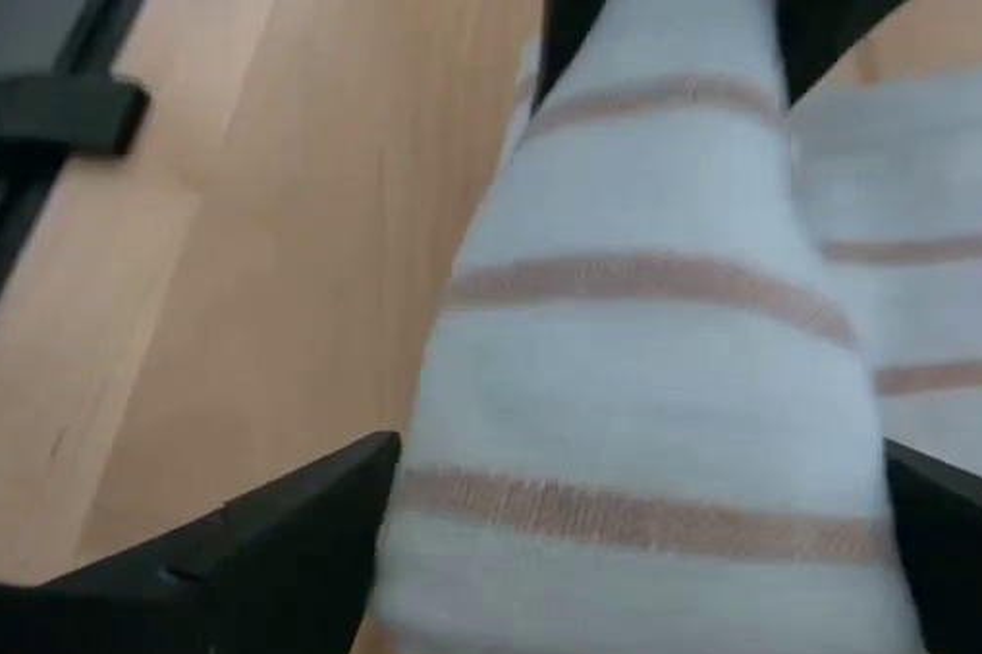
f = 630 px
> In the image from the wrist camera, what shift lines the gripper up on the cloth at (749, 298)? No need to be exact.
1 cm to the right; 3 cm up
> Depth estimate for the cloth at (749, 298), please. No need to be exact.
8 cm
